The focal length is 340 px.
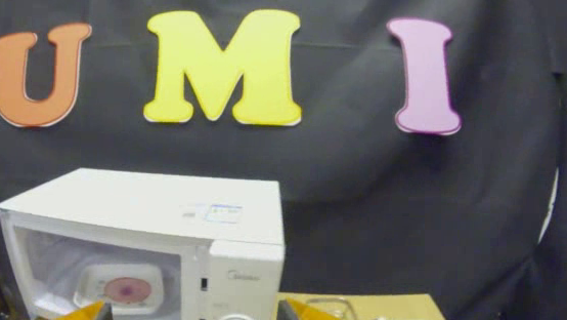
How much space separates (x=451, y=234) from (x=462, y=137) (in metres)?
0.269

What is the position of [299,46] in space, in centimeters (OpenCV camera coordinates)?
(5.2, -29.9, 73.6)

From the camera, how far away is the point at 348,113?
2.422ft

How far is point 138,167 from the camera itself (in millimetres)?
733

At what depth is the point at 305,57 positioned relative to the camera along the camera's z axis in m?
0.740

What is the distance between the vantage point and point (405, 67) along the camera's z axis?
717mm

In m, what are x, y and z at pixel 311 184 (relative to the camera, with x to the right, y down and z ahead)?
(0.066, 0.061, 0.754)

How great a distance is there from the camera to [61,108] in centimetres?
69.1

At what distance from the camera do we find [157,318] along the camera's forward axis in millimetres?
443

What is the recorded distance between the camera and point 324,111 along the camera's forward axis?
0.743 m

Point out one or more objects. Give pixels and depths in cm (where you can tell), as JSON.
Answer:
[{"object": "microwave oven", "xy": [179, 253]}, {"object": "food", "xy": [127, 288], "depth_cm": 49.2}]

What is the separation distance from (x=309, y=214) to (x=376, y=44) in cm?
48.2

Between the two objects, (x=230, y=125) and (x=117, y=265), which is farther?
(x=230, y=125)

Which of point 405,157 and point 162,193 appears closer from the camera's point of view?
point 162,193

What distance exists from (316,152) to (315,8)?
1.282 feet

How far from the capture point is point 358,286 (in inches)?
30.90

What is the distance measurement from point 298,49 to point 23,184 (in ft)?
2.795
